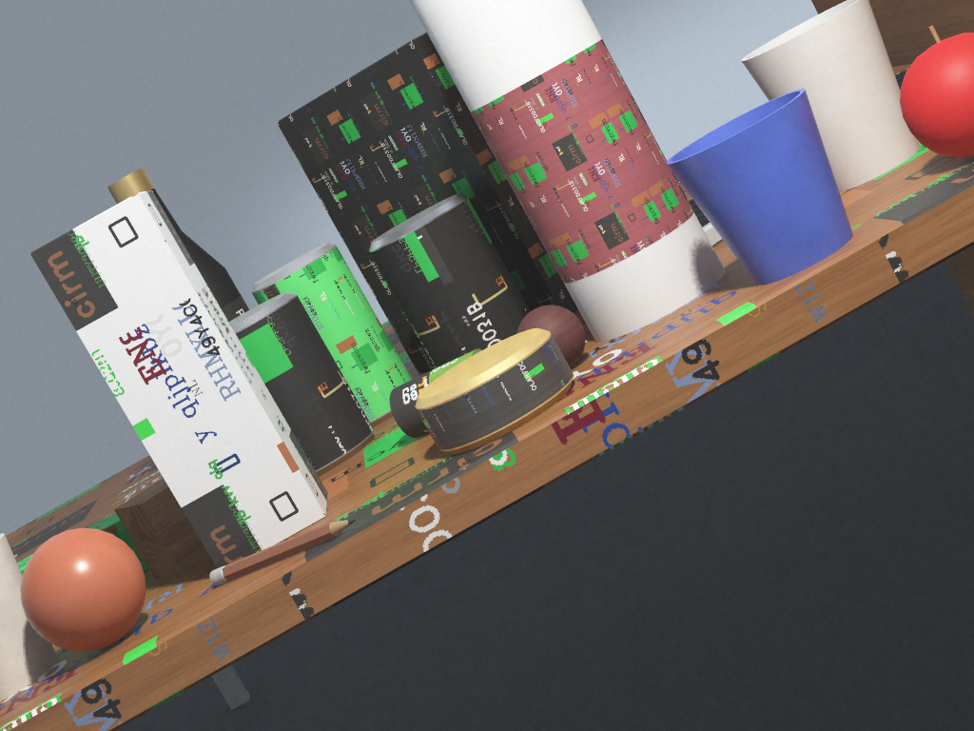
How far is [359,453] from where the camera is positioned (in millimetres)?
1140

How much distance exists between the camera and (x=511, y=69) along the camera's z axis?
3.309ft

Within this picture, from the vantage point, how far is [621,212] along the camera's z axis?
1.021 meters

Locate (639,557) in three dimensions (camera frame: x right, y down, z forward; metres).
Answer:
(0.323, 0.405, 3.782)

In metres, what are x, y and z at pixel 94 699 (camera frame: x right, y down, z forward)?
(-0.202, 0.171, 0.920)

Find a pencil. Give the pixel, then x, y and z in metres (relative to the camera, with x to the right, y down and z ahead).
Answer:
(279, 551), at (-0.110, 0.098, 0.945)

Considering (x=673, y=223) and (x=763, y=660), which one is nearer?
(x=673, y=223)

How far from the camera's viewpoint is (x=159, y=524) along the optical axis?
105.5 centimetres

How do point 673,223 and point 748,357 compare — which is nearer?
point 748,357

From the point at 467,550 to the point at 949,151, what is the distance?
12.089ft

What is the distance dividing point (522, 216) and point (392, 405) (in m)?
0.204

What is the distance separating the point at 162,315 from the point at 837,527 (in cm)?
250.3

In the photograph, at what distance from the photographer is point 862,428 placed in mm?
3808

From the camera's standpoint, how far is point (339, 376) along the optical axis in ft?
3.779

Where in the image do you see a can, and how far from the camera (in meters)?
[495,391], 0.942 meters

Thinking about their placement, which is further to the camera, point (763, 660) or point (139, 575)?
point (763, 660)

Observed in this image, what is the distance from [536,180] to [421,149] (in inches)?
8.32

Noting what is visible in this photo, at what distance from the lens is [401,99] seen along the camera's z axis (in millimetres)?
1212

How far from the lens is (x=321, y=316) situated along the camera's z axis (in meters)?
1.193
